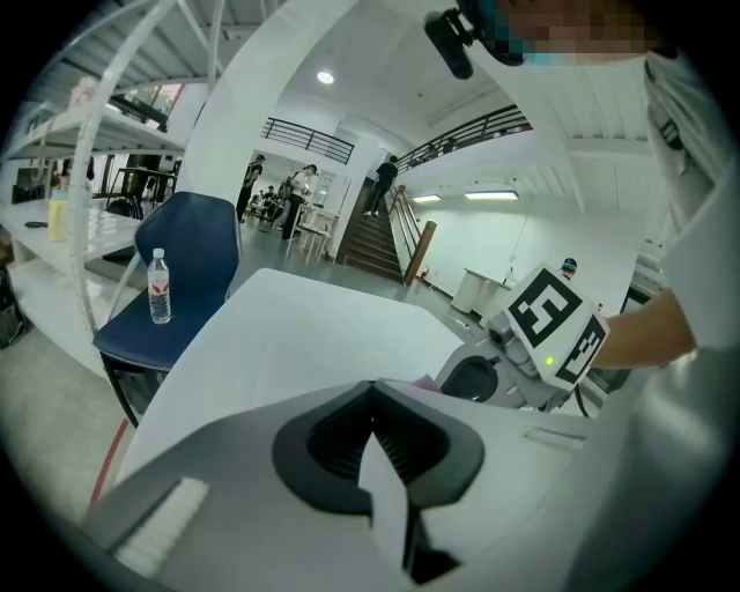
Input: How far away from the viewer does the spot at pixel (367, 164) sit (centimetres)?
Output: Close to 243.4 centimetres.
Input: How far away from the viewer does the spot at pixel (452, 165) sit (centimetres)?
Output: Close to 268.2 centimetres.
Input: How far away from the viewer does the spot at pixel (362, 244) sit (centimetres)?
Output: Close to 314.4 centimetres.
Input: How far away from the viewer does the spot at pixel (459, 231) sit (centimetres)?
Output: Close to 336.9 centimetres.
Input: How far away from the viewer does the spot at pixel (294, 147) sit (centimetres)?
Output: Close to 399.8 centimetres.
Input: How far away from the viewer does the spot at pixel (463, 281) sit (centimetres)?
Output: Close to 284.4 centimetres.
